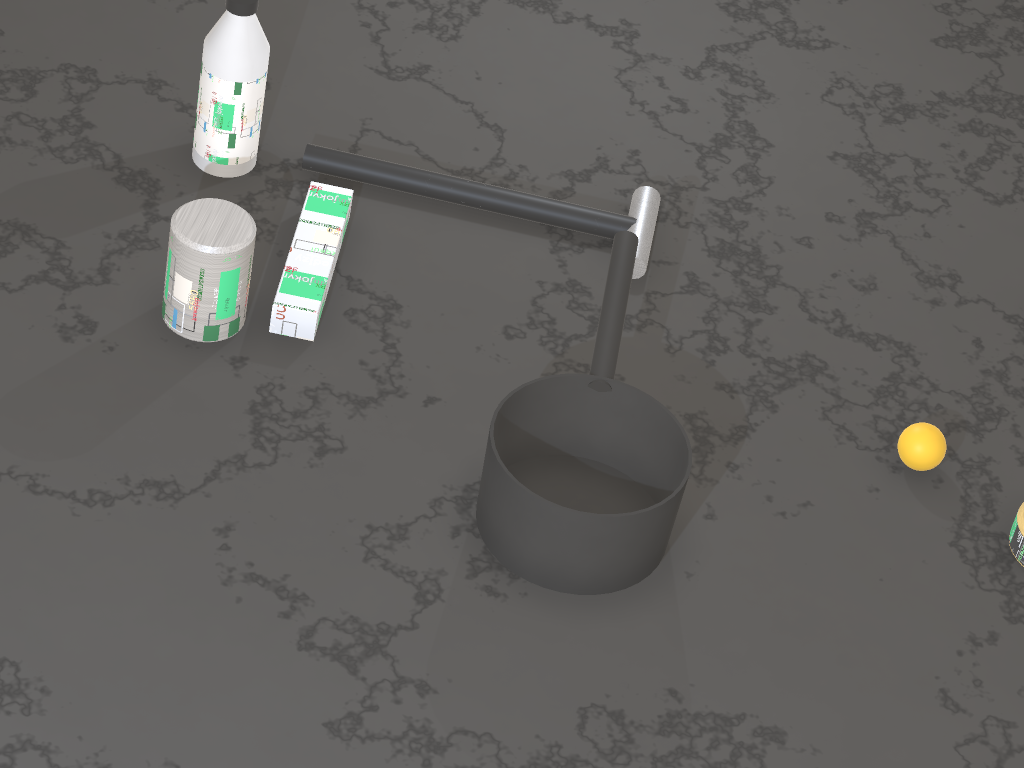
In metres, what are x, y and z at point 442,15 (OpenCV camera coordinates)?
(-0.071, -0.378, 2.989)

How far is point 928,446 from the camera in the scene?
8.401 ft

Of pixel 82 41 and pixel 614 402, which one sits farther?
pixel 82 41

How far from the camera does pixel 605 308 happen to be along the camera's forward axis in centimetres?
252.1

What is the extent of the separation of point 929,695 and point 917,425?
0.938ft

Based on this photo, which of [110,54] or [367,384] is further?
[110,54]

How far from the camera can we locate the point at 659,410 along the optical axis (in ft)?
8.068

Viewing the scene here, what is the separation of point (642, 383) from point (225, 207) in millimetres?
405

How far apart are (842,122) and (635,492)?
623 millimetres

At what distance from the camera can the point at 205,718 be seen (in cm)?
225.1

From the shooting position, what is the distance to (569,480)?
250.5cm

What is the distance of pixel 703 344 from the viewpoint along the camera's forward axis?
2671mm

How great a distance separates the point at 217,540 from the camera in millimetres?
2393

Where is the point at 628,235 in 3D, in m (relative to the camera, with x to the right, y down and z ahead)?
(0.103, -0.131, 2.571)

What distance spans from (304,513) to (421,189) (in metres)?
0.441

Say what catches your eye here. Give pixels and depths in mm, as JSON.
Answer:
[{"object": "can", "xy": [208, 269], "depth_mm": 2505}, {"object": "bottle", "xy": [231, 92], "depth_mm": 2674}]

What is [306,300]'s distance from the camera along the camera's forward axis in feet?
8.459

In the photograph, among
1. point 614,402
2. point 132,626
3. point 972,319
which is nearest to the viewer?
point 132,626
